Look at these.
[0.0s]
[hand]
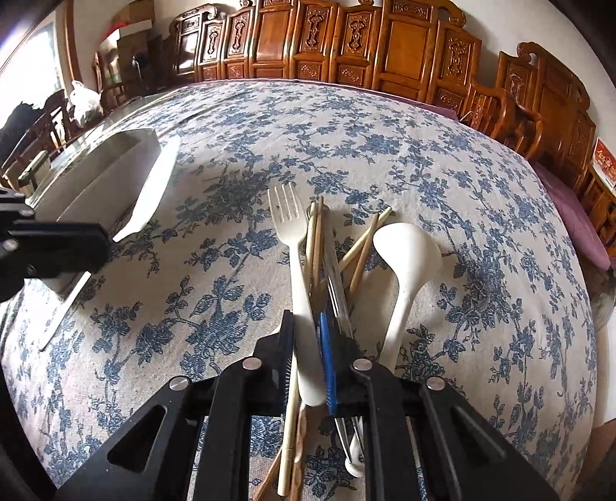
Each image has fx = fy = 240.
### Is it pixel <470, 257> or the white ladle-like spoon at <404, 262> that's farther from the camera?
pixel <470, 257>

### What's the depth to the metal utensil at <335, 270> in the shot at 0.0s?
148 mm

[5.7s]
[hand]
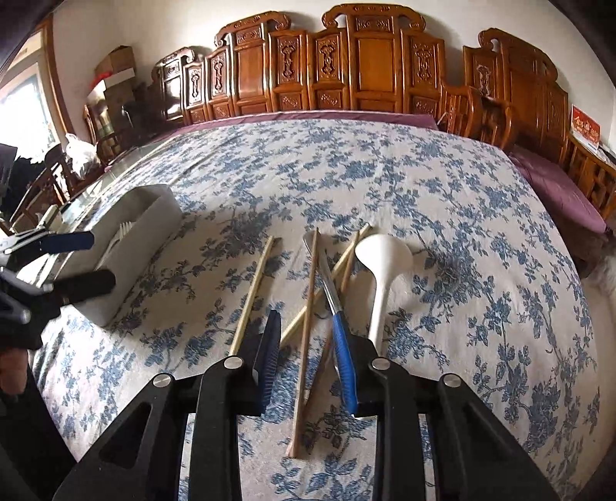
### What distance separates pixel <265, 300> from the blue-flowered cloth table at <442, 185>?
294 mm

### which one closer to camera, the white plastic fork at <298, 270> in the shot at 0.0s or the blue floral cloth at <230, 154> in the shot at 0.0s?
the white plastic fork

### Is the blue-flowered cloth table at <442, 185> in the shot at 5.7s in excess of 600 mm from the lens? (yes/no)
no

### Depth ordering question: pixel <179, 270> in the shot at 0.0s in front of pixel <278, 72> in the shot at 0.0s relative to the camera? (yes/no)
yes

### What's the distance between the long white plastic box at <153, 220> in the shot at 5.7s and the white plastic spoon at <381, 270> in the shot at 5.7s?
268 mm

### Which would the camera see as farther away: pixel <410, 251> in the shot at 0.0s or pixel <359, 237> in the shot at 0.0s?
pixel <359, 237> in the shot at 0.0s

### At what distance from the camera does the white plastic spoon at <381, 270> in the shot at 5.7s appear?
185 mm

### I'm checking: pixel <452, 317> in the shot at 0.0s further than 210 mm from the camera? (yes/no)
no

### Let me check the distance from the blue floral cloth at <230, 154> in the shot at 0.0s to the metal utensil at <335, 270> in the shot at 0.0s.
195 mm

